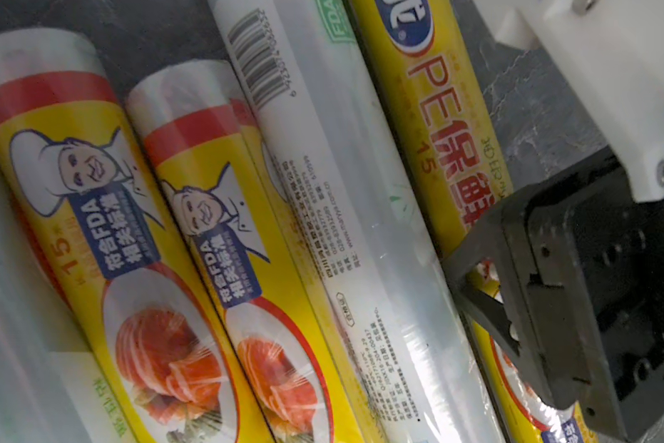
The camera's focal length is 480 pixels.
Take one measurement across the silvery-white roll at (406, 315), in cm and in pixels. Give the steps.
True span ≈ 4.3 cm
Edges: (347, 338), (449, 299)
Span in the image = √((449 − 347)² + (338 − 299)²) = 109 px
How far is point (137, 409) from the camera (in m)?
0.159
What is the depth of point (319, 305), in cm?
18.3
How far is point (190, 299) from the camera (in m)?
0.167
